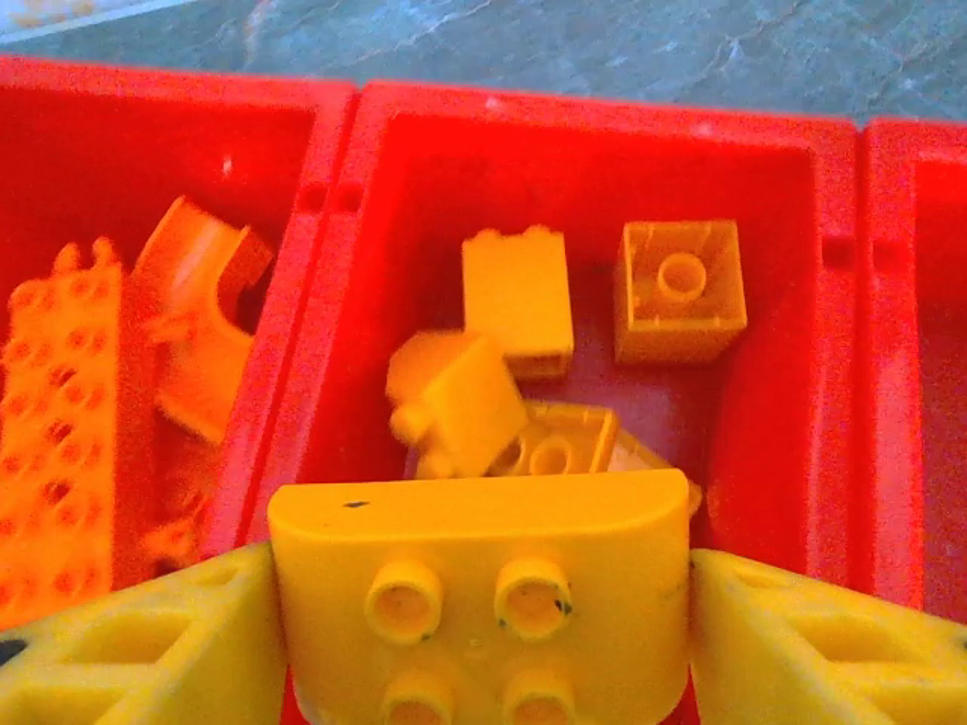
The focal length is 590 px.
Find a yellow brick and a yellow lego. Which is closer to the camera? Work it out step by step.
Yellow brick: at (475, 600), depth ≈ 7.9 cm
Yellow lego: at (680, 298), depth ≈ 16.3 cm
Compare the depths: 7.9 < 16.3
Closer: yellow brick
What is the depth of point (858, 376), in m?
0.119
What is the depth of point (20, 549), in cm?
14.8
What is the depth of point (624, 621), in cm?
8.1
